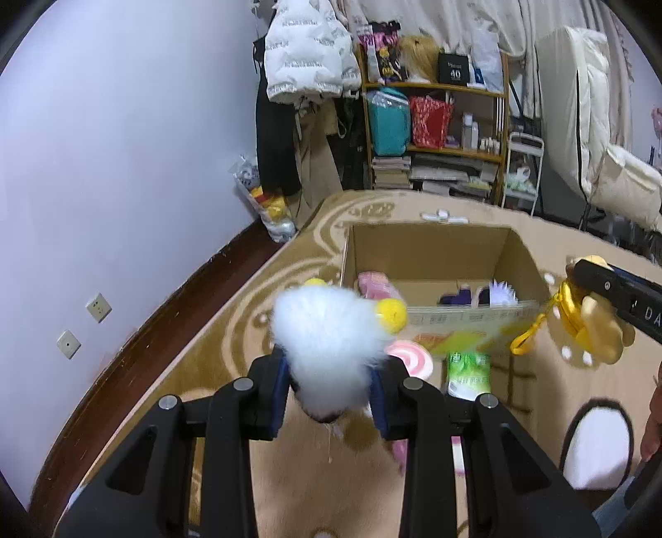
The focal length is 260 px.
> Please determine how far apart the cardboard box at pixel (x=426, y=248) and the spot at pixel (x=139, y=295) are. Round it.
Roughly 106 cm
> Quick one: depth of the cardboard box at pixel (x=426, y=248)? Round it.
Roughly 35 cm
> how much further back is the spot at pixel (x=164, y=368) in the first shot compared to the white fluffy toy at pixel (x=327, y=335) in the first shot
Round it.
Roughly 74 cm
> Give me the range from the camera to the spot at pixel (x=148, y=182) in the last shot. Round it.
Roughly 78 cm
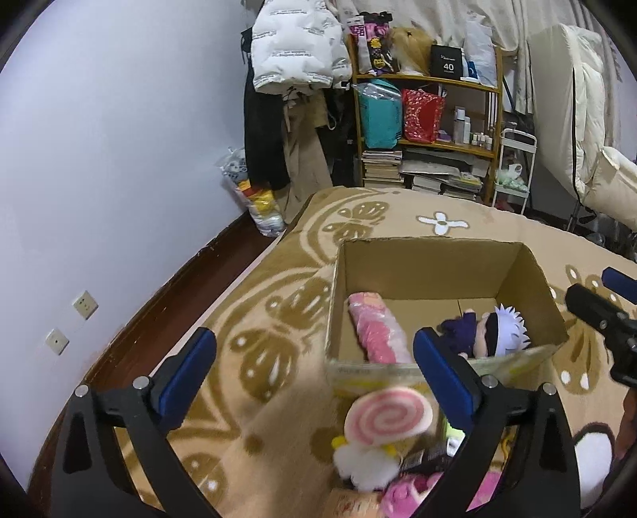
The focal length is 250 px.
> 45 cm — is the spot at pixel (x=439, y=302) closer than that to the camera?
Yes
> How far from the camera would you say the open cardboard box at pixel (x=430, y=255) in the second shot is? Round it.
Roughly 26 cm
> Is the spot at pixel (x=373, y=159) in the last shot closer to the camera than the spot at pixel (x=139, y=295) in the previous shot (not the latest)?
No
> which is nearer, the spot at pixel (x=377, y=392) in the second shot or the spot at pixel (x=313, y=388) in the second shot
The spot at pixel (x=377, y=392) in the second shot
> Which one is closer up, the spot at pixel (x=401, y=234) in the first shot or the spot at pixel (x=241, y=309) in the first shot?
The spot at pixel (x=401, y=234) in the first shot
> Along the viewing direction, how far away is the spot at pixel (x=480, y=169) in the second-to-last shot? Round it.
Roughly 107 cm
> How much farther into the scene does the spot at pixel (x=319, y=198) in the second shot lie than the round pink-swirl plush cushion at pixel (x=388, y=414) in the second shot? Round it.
Roughly 54 cm
